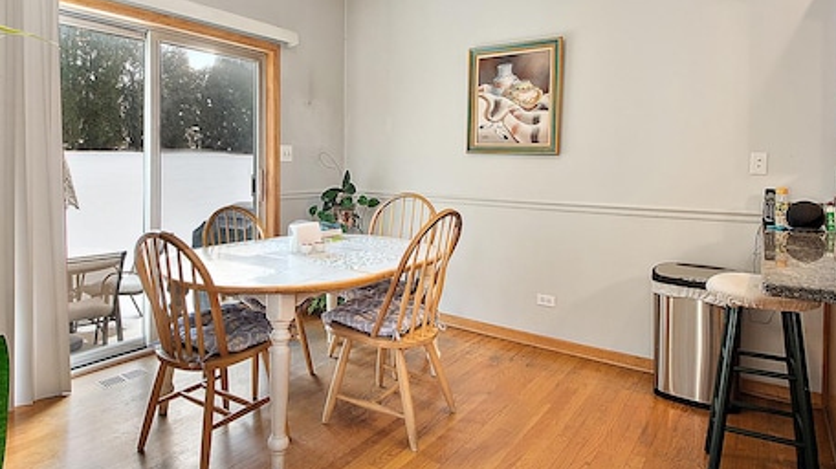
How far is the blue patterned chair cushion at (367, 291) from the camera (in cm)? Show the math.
Edges: (339, 301), (389, 285)
Actual span ≈ 26.7 cm
Span in pixels = √((389 − 339)² + (301 − 285)²) = 52 px
Focal length ≈ 540 px
Depth = focal length × actual span ÷ span in pixels = 540 × 26.7 ÷ 52 = 277.3 cm
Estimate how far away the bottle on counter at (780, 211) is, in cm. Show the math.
Edges: (781, 187), (780, 230)
Actual span ≈ 21.1 cm
Span in pixels = √((781 − 780)² + (230 − 187)²) = 43 px
Depth = focal length × actual span ÷ span in pixels = 540 × 21.1 ÷ 43 = 265.0 cm
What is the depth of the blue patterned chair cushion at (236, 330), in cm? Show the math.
Edges: (190, 342), (267, 320)
Actual span ≈ 32.8 cm
Span in pixels = √((267 − 190)² + (342 − 320)²) = 80 px
Depth = focal length × actual span ÷ span in pixels = 540 × 32.8 ÷ 80 = 221.4 cm
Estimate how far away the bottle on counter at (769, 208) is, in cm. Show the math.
Edges: (769, 188), (768, 228)
Actual span ≈ 20.0 cm
Span in pixels = √((769 − 768)² + (228 − 188)²) = 40 px
Depth = focal length × actual span ÷ span in pixels = 540 × 20.0 ÷ 40 = 270.0 cm
